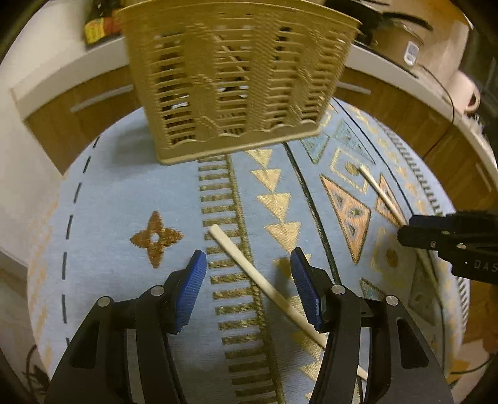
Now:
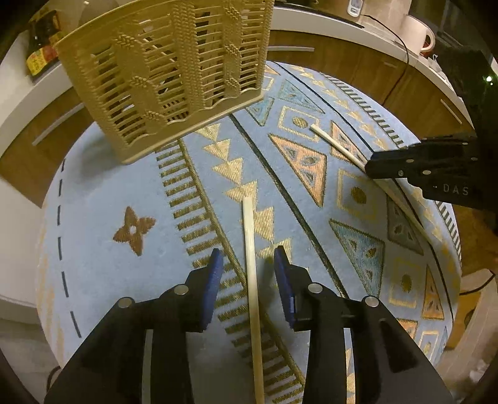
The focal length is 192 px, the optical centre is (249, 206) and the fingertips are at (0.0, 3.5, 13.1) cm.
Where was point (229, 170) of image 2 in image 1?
[274, 203]
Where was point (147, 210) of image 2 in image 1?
[176, 222]
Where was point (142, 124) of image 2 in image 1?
[192, 128]
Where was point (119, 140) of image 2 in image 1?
[163, 138]
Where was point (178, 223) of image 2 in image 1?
[208, 247]
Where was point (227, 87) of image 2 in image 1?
[290, 114]
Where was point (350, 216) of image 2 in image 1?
[380, 277]
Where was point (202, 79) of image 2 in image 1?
[268, 98]
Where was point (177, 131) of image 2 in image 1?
[227, 145]
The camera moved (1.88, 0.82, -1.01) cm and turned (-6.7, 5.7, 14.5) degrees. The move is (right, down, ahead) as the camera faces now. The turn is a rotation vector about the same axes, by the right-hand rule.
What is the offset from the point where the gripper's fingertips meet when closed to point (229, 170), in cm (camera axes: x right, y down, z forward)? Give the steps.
Match in image 1: (274, 203)
Lens distortion: small
Without the rotation = (274, 203) rotated by (6.7, -5.7, -14.5) degrees = (251, 177)
Disparity in x = 251 - 229 = 22 px
Pixels from centre = 251 - 249 = 2 px
Depth = (focal length · move right - pixels from centre · move ahead) / disparity = (192 · 1.88 - 2 · (-1.01)) / 22 = (360.96 - (-2.02)) / 22 = 362.98 / 22 = 16.5 cm
Right of the camera = (x - centre x) · depth / focal length = (229 - 249) · 16.5 / 192 = -1.7 cm
Down from the camera = (y - centre y) · depth / focal length = (170 - 206) · 16.5 / 192 = -3.1 cm
Offset = (right, down, depth) - fingertips = (-1.7, -3.1, 16.5) - (0.0, 3.5, 13.1) = (-1.7, -6.6, 3.4) cm
Would closing now pinch that exact spot? no
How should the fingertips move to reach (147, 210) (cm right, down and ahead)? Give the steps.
Match in image 1: (176, 222)
Lens distortion: too large to triangulate
Depth by eye ≈ 14.4 cm
Right of the camera ≈ -8.5 cm
Down from the camera ≈ 0.4 cm
Offset = (right, down, depth) - fingertips = (-8.5, 0.4, 14.4) - (0.0, 3.5, 13.1) = (-8.5, -3.1, 1.3) cm
Would closing now pinch that exact spot? no
